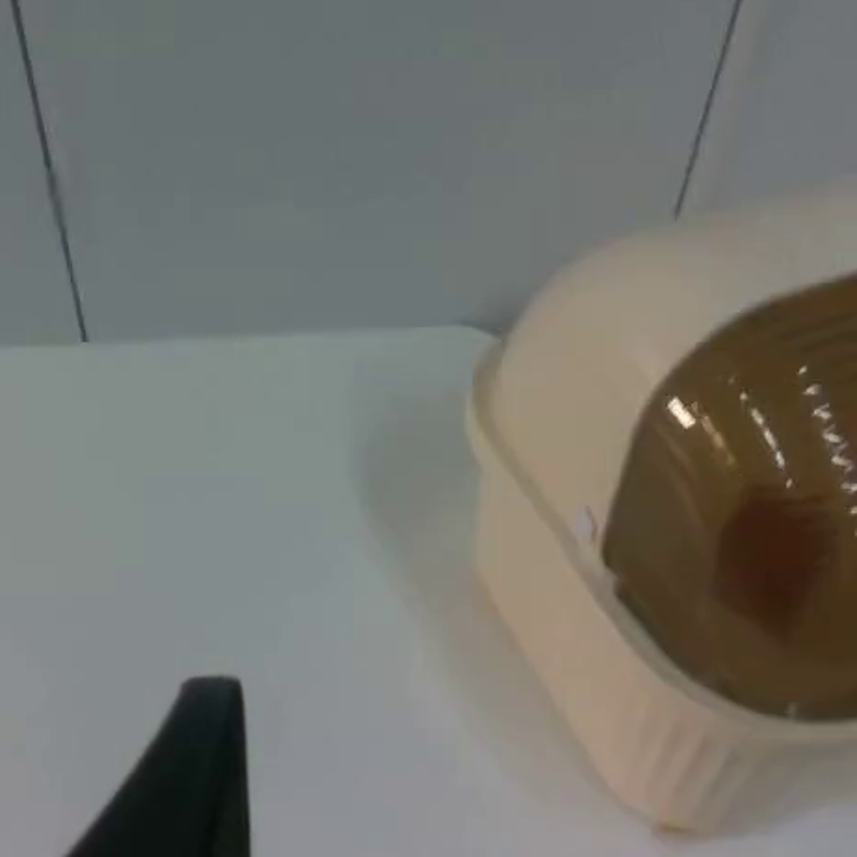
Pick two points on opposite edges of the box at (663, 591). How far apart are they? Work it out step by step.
Actual size ~ 27.4 cm
Edges: (663, 229), (663, 826)
Size in the image = 826 - 229 = 597 px
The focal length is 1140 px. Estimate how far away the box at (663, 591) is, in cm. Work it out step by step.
Depth = focal length * actual size / size in the image = 1140 * 27.4 / 597 = 52.3 cm
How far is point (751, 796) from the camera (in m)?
0.502
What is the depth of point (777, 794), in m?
0.505
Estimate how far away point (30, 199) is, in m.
0.706
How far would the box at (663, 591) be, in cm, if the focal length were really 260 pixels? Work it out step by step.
Depth = focal length * actual size / size in the image = 260 * 27.4 / 597 = 11.9 cm
